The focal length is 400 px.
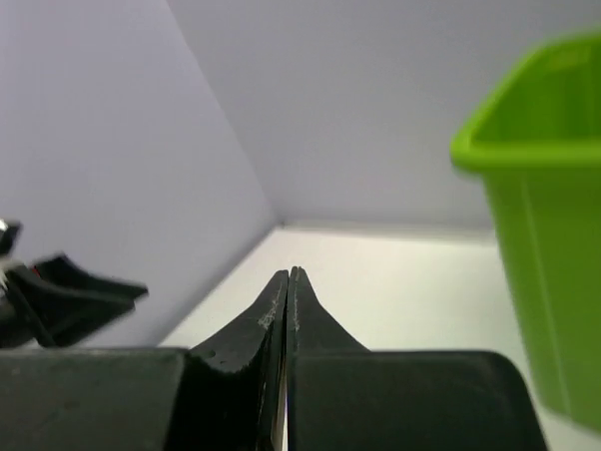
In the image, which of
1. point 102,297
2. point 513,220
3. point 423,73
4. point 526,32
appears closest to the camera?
point 513,220

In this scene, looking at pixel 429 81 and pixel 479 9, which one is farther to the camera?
pixel 429 81

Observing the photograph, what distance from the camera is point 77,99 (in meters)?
0.800

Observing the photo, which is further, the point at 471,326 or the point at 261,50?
the point at 261,50

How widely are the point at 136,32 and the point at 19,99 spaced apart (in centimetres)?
29.3

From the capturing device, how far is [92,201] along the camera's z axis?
0.835 metres

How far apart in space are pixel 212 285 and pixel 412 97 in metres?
0.689

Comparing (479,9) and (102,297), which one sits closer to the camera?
(102,297)

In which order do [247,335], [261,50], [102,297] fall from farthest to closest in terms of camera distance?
[261,50] → [102,297] → [247,335]

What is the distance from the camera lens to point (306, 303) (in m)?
0.105

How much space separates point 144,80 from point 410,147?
2.021ft

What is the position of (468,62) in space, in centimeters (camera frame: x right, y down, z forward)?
(26.2, -25.5, 60.7)

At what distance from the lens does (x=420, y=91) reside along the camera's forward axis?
67.9 centimetres

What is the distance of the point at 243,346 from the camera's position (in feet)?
0.254

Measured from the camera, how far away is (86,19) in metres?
0.802

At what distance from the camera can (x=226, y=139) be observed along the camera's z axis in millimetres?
1077

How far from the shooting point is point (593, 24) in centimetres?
49.3

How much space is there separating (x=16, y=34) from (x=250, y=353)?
90.4cm

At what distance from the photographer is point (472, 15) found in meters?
0.556

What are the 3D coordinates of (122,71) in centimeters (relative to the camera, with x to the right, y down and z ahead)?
(-39.1, -33.8, 86.2)

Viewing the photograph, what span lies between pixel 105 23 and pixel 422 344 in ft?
2.937

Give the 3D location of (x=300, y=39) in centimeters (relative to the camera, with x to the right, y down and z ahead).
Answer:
(-0.1, -35.4, 74.6)

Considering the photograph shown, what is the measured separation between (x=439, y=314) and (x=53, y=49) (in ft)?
2.898
